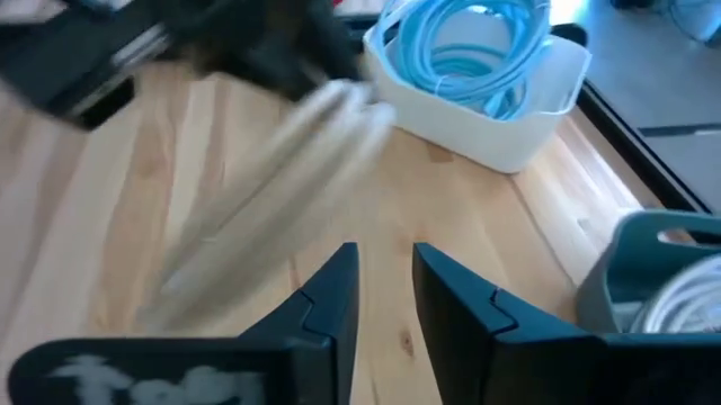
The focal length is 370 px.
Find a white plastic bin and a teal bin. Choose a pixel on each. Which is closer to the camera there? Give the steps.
White plastic bin: pixel (501, 144), depth ≈ 33.2 cm
Teal bin: pixel (642, 260), depth ≈ 25.7 cm
Compare the depths: 25.7 < 33.2
Closer: teal bin
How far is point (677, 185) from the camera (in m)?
0.338
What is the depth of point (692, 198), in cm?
32.8
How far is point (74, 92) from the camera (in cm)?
11.7
